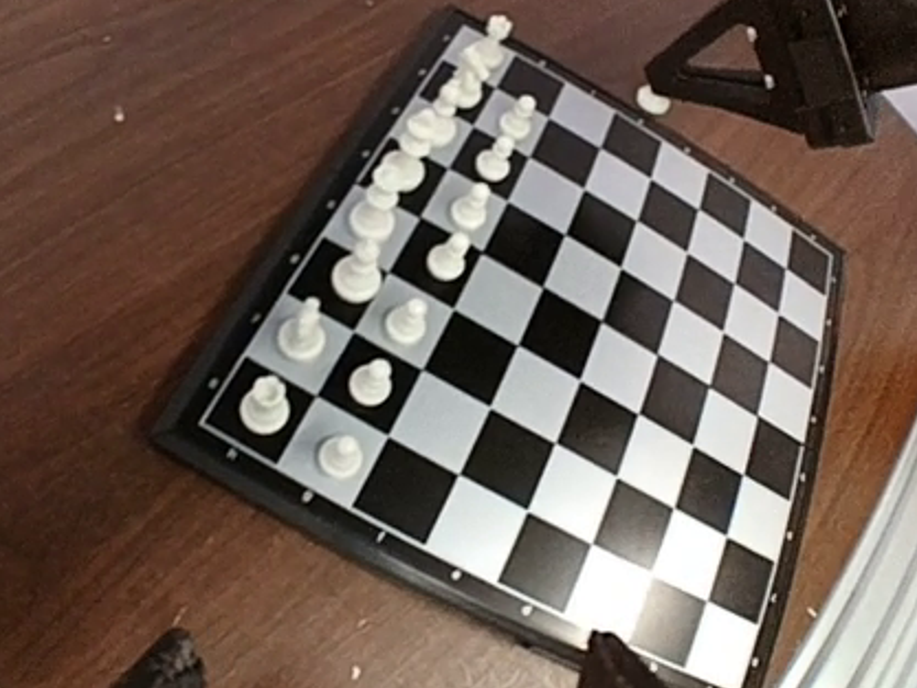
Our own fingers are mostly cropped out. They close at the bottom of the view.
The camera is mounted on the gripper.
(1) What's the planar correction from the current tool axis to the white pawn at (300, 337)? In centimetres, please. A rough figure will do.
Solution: Left: 4 centimetres, down: 4 centimetres
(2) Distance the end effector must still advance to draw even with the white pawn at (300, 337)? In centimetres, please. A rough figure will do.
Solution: 18 centimetres
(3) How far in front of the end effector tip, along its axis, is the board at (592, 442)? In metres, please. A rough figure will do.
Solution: 0.18 metres
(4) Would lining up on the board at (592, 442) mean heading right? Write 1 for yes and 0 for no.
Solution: 1
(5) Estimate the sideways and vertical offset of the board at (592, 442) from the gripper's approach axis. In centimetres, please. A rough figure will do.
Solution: Right: 8 centimetres, down: 10 centimetres
